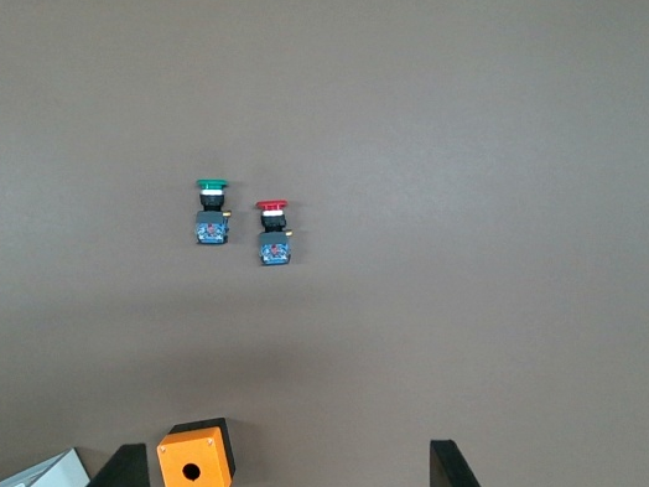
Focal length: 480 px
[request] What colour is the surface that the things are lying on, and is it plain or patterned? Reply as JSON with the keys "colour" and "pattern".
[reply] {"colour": "grey", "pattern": "plain"}
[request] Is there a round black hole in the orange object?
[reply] Yes, the orange object has a round black hole in it.
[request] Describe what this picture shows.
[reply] Two small push-button switches, one with a green top and one with a red top, lie side by side on a plain grey surface, with an orange block with a black hole and some dark gripper parts at the bottom edge.
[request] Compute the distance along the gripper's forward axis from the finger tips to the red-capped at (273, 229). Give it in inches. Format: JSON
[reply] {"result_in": 17.3}
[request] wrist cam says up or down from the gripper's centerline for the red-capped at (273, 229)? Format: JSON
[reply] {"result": "up"}
